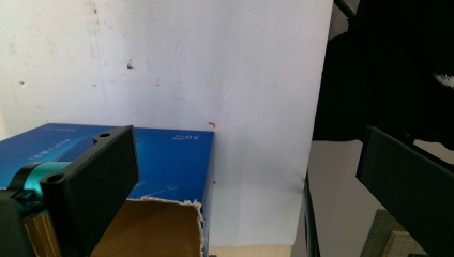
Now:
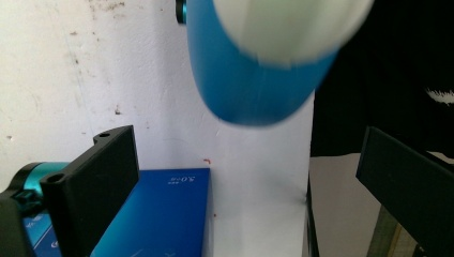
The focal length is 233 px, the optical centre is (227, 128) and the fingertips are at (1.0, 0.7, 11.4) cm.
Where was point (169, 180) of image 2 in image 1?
[174, 136]
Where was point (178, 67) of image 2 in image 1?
[193, 26]
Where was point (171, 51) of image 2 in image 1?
[188, 9]
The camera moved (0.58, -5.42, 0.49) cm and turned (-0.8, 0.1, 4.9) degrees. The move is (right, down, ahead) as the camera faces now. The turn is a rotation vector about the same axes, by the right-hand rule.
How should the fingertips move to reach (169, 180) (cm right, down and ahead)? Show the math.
Same point in image 1: (174, 136)
Lens distortion: small
Corrected for the turn = (174, 136) rotated by (0.8, -0.1, -4.9) degrees = (174, 137)
Parallax in y = 137 − 180 = -43 px
Pixels from centre = 137 − 128 = 9 px
Depth = (focal length × move down − pixels from centre × move ahead) / parallax = (233 × (-5.42) − 9 × 0.49) / (-43) = (-1262.86 − 4.41) / (-43) = -1267.27 / (-43) = 29.5 cm
Right of the camera = (x − centre x) × depth / focal length = (169 − 227) × 29.5 / 233 = -7.3 cm
Down from the camera = (y − centre y) × depth / focal length = (180 − 128) × 29.5 / 233 = 6.6 cm
From the fingertips = (right, down, depth) − fingertips = (-7.3, 6.6, 29.5) − (1.0, 0.7, 11.4) = (-8.3, 5.9, 18.1) cm
Between the fingers? no
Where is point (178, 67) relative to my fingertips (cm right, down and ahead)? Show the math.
Same point in image 1: (193, 26)
Lens distortion: small
Corrected for the turn = (193, 26) rotated by (0.8, -0.1, -4.9) degrees = (184, 25)
Parallax in y = 25 − 67 = -42 px
Pixels from centre = 25 − 128 = -103 px
Depth = (focal length × move down − pixels from centre × move ahead) / parallax = (233 × (-5.42) − (-103) × 0.49) / (-42) = (-1262.86 − (-50.47)) / (-42) = -1212.39 / (-42) = 28.9 cm
Right of the camera = (x − centre x) × depth / focal length = (178 − 227) × 28.9 / 233 = -6.1 cm
Down from the camera = (y − centre y) × depth / focal length = (67 − 128) × 28.9 / 233 = -7.6 cm
From the fingertips = (right, down, depth) − fingertips = (-6.1, -7.6, 28.9) − (1.0, 0.7, 11.4) = (-7.1, -8.3, 17.5) cm
Between the fingers? no
